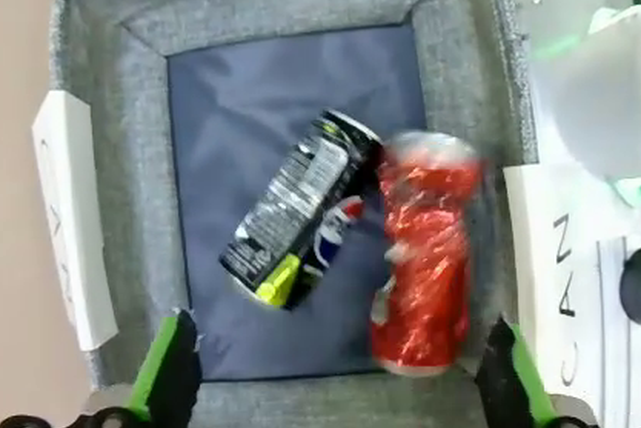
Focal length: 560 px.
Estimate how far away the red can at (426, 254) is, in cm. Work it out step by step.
Real size ≈ 12.9 cm
Edges: (422, 374), (432, 132)
Size in pixels = sqrt((432 - 422)^2 + (374 - 132)^2) = 242 px
Distance = focal length * real size / size in pixels = 560 * 12.9 / 242 = 29.9 cm
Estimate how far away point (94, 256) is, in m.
0.273
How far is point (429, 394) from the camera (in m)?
0.318
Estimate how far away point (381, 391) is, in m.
0.323
